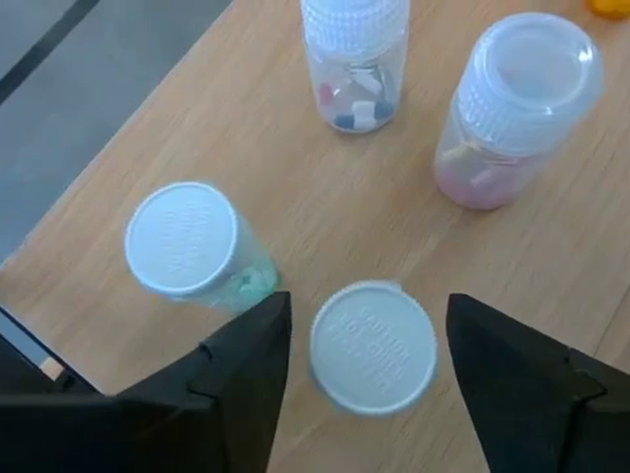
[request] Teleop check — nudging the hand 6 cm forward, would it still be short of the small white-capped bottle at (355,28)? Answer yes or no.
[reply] no
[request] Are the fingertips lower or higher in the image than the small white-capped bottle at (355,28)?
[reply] lower
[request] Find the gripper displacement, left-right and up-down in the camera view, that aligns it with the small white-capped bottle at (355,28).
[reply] left 0.6 cm and up 7.0 cm
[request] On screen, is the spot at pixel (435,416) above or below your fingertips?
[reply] below
